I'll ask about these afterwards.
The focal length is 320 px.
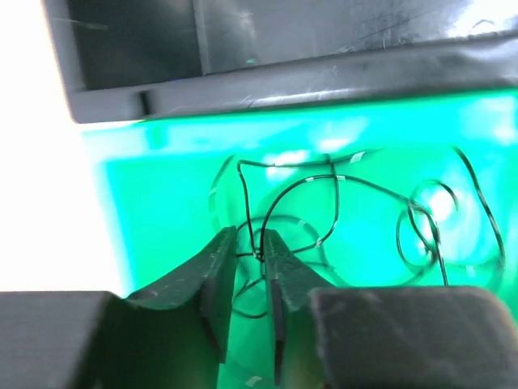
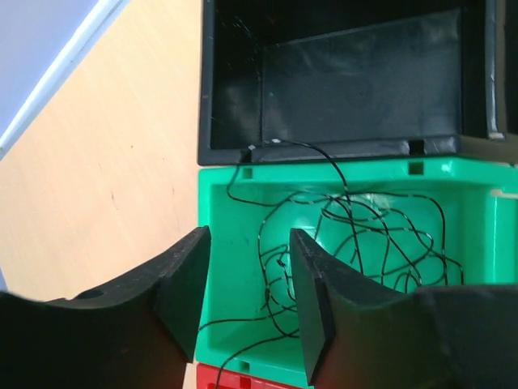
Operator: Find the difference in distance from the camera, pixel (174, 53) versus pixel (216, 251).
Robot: 4.3 inches
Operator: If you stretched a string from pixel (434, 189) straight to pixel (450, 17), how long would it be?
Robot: 4.6 inches
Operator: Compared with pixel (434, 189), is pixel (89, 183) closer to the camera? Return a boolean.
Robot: false
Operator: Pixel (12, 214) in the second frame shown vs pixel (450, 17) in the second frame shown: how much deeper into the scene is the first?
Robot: 7.9 inches
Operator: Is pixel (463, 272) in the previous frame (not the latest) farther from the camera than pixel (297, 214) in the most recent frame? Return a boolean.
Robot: false
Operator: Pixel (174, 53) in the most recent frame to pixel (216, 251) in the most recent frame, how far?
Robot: 8.4 inches
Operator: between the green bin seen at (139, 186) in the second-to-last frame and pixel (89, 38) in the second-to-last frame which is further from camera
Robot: the green bin seen at (139, 186) in the second-to-last frame
